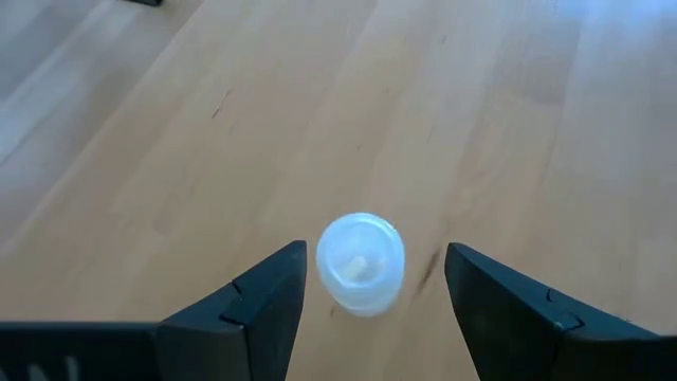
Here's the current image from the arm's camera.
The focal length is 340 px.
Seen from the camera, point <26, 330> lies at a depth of 4 cm.
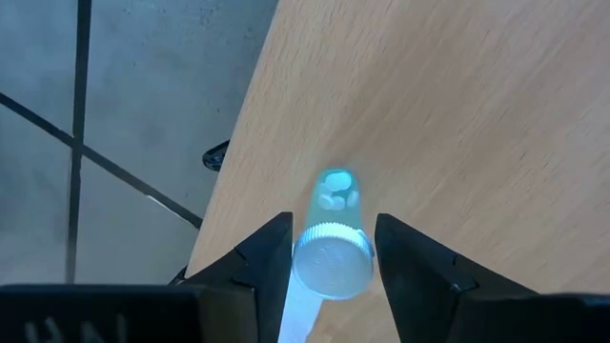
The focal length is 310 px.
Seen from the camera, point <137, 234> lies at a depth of 180 cm.
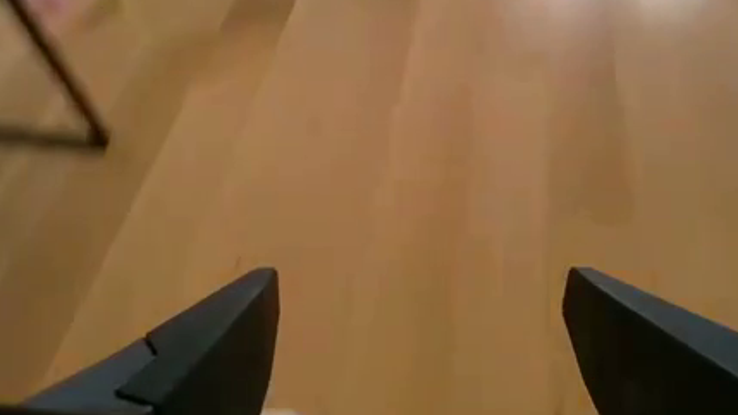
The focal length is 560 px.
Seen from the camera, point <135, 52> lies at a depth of 40 cm.
